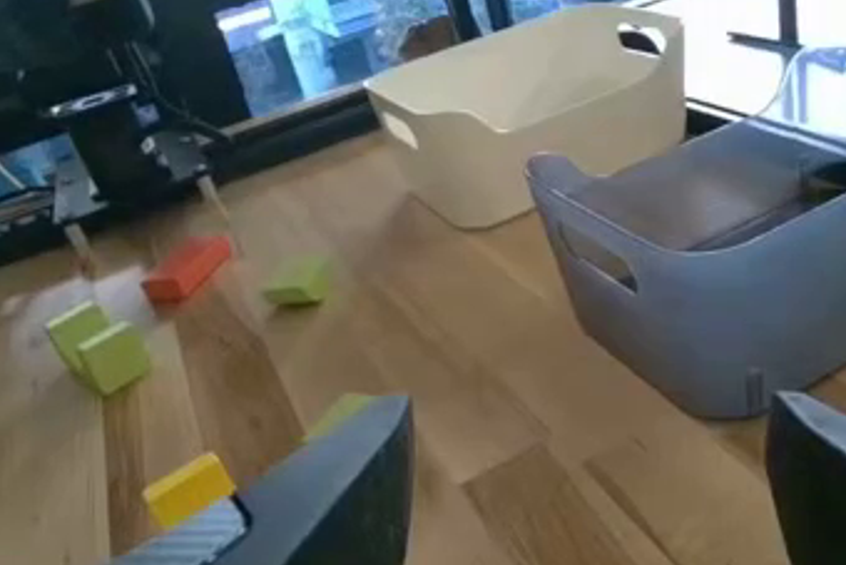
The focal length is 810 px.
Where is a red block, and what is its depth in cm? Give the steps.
Position in the image: (200, 257)
Edge pixels: (153, 300), (220, 236)
Size in pixels = √((220 − 153)² + (300 − 236)²) = 93 px
Real size ≈ 6.3 cm
Distance = focal length × real size / size in pixels = 810 × 6.3 / 93 = 54.9 cm
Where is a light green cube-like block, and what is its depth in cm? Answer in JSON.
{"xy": [299, 284], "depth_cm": 46.4}
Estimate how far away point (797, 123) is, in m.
0.446
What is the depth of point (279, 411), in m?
0.389
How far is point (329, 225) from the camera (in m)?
0.574
